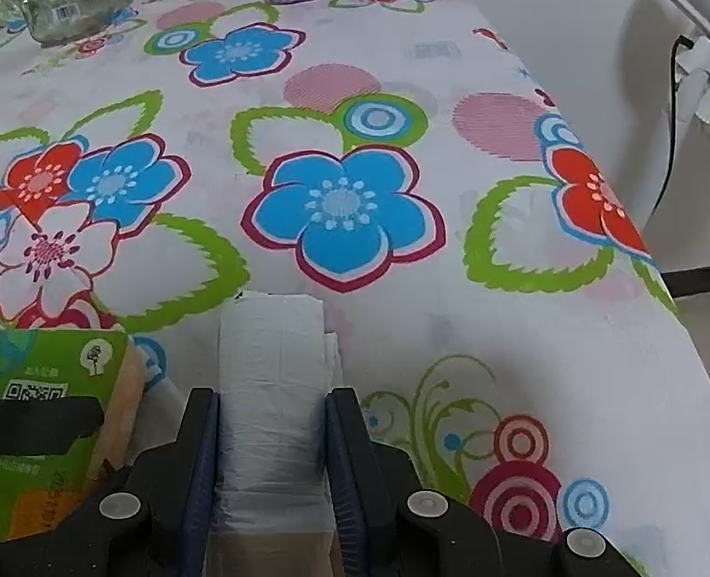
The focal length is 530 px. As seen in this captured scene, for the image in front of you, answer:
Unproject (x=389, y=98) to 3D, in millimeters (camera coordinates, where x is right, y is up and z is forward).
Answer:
(20, 100, 266)

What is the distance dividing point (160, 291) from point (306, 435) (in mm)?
100

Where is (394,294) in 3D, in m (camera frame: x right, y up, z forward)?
(0.014, -0.002, 0.183)

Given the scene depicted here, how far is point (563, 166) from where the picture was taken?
0.23 meters

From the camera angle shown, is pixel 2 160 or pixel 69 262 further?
pixel 2 160

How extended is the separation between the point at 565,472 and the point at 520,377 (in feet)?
0.11

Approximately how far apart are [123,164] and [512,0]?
0.50 metres

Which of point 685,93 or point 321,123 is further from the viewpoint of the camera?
point 685,93

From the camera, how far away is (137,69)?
0.31m

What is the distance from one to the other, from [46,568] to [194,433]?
0.04 metres

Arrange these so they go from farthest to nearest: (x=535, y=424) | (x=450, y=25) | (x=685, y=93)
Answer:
1. (x=685, y=93)
2. (x=450, y=25)
3. (x=535, y=424)

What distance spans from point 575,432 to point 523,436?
18 mm

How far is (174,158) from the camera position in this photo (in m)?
0.24

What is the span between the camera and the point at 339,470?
0.318ft

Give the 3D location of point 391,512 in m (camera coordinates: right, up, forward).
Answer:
(0.007, -0.036, 0.078)

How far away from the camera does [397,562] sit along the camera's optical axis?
0.07 m

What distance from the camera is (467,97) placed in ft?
0.87

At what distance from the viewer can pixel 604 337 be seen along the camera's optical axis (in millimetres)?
168

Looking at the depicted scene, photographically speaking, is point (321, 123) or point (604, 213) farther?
point (321, 123)

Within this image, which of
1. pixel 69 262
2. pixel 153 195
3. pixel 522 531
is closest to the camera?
pixel 522 531

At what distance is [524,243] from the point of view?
0.20m

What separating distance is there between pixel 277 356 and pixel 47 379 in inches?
2.73

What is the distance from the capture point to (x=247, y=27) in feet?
1.12
